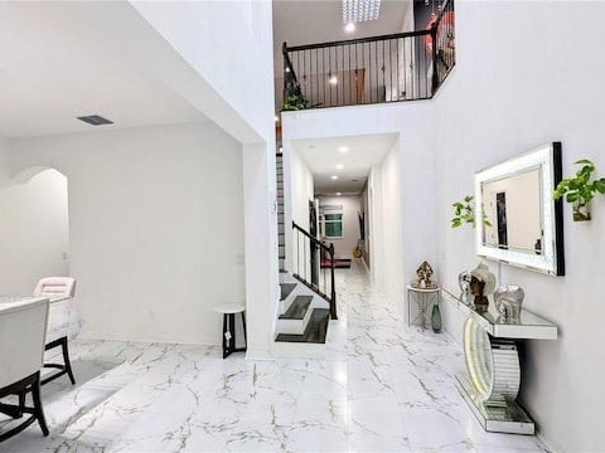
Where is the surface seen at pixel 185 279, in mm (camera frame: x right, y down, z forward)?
(-1573, 718, 4320)

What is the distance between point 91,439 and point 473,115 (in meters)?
4.29

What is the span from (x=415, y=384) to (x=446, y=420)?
1.92 feet

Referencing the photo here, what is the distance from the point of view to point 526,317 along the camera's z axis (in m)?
2.31

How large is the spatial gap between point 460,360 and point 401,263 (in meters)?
1.62

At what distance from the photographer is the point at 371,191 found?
828 cm

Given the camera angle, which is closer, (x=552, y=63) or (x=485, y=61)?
(x=552, y=63)

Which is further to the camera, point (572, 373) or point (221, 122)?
point (221, 122)

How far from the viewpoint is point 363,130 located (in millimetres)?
4871

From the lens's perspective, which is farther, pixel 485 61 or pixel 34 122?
pixel 34 122

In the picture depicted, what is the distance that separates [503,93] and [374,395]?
2740mm

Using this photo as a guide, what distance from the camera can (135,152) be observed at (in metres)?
4.38

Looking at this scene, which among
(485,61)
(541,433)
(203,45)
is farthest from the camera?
(485,61)

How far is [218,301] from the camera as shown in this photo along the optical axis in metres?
4.27

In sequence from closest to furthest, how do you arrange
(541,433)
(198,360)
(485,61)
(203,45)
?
(203,45) → (541,433) → (485,61) → (198,360)

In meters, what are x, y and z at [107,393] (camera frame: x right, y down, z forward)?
(-1.82, 1.56, 2.97)

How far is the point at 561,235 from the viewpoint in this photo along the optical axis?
6.77 feet

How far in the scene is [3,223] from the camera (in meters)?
4.57

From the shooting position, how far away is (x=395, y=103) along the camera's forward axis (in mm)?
4806

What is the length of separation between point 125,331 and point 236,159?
9.28ft

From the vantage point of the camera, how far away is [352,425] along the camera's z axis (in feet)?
8.18

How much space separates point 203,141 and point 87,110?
1.32 meters

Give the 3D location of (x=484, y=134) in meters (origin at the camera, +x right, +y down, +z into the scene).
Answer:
(1.66, -0.85, 3.12)
